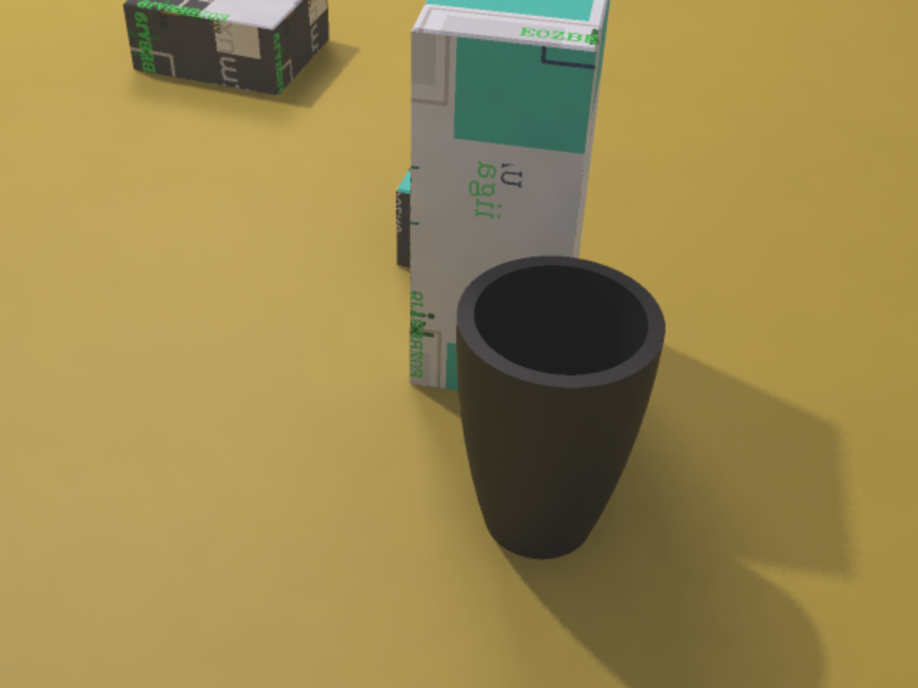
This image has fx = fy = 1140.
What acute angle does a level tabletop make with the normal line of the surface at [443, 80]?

0°

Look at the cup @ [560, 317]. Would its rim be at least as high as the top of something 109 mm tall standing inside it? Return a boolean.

false

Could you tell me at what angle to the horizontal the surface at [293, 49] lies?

90°

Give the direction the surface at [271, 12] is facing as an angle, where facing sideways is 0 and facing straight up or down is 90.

90°

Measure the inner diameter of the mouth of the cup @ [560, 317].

45 mm

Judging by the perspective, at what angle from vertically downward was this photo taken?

50°

